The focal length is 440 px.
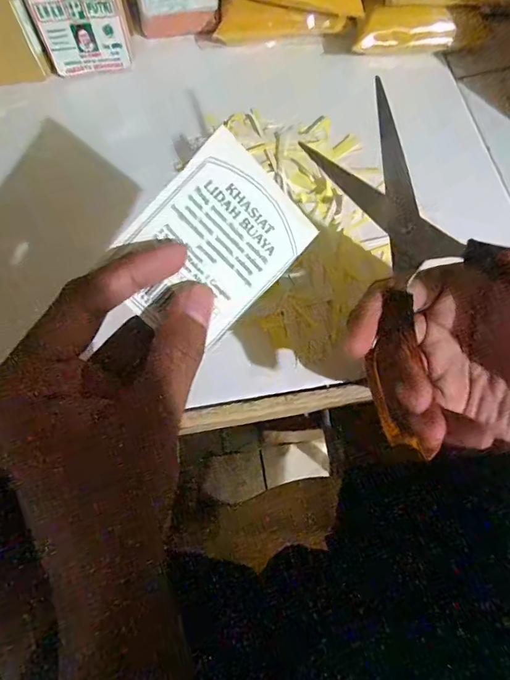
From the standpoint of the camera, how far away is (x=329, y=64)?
0.360 m

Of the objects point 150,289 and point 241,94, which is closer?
point 150,289

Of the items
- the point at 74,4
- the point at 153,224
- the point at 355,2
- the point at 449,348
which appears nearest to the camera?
the point at 153,224

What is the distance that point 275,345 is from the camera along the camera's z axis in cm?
27.2

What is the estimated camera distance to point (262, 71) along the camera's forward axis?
1.217 feet

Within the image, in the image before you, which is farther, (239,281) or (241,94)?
(241,94)

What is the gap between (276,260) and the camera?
0.191 metres

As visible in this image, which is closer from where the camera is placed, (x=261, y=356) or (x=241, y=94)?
(x=261, y=356)

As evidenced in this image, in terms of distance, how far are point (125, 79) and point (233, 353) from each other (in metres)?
0.258

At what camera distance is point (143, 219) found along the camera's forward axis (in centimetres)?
17.7

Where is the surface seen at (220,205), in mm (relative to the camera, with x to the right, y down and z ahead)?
(-14, -56, 183)

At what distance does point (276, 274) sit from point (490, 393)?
0.426 feet

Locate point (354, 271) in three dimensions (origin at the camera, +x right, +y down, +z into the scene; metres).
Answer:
(0.064, -0.044, 0.284)

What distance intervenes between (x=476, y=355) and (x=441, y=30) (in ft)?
0.917

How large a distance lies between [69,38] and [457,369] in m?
0.346

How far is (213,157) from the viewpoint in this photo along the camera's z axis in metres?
0.179

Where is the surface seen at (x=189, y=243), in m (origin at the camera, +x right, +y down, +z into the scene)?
(-0.027, -0.040, 0.183)

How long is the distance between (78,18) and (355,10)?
0.673 ft

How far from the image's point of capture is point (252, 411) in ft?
0.848

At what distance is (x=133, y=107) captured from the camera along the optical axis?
36.7cm

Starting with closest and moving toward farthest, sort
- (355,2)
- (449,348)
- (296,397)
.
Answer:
(449,348) < (296,397) < (355,2)

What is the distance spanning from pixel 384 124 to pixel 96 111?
0.254 meters

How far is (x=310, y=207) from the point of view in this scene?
0.296m
